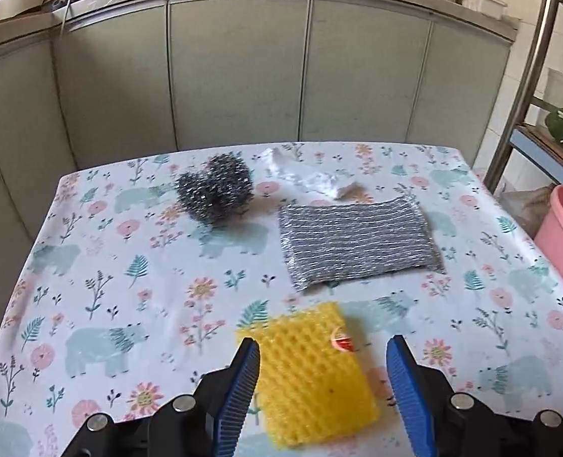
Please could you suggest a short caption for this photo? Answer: Gripper approaching cleaning items on a patterned cloth
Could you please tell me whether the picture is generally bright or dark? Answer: Generally bright
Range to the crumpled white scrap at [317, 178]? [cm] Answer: 29.5 centimeters.
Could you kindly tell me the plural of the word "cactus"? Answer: Cacti or cactuses
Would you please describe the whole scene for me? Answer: Several cleaning items, including a yellow sponge-like cloth, a grey striped pad, a dark metallic scourer and a crumpled white scrap, lie on a cloth patterned with flowers and animals. The dark gripper's two fingers, with blue inner surfaces, reach in from the bottom edge. Greenish-grey panels stand behind the table, and part of a rack and a pink object show at the right.
